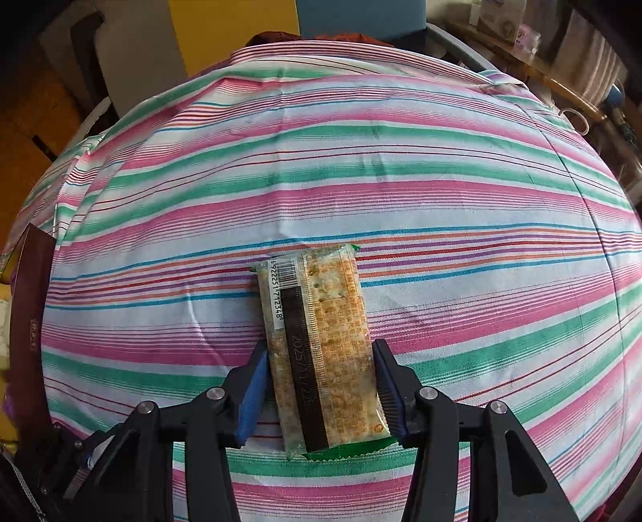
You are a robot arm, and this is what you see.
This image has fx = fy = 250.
* **the spot at pixel [301, 184] distance from viewpoint:** 0.159 meters
* **the spot at pixel [460, 204] camera depth:** 0.146 meters
* **direct distance the spot at pixel [301, 184]–the spot at pixel [274, 79]:** 0.173 meters
* **the spot at pixel [483, 351] z-depth:** 0.114 meters
